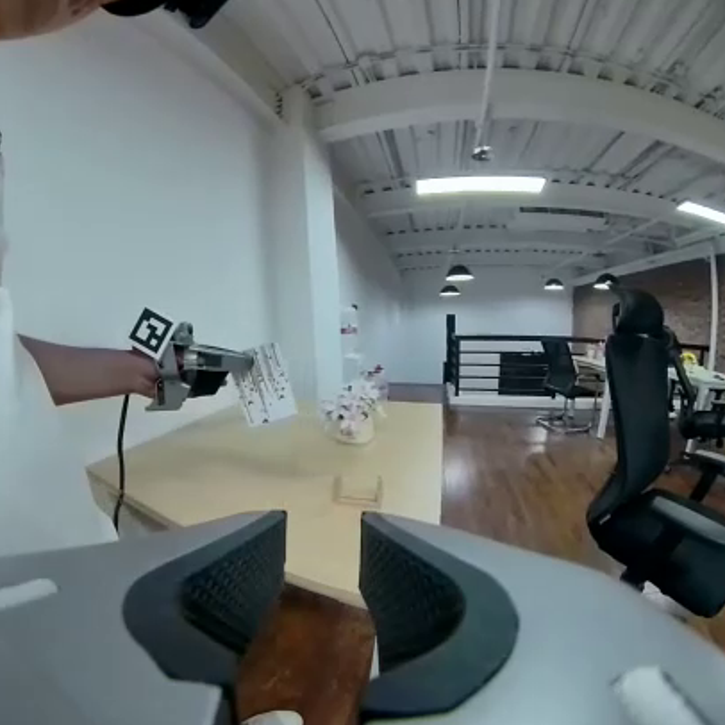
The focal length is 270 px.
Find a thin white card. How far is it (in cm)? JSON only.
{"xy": [266, 390], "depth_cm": 42.8}
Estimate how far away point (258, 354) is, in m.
0.42
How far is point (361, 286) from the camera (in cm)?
346.9
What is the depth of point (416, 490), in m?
0.55
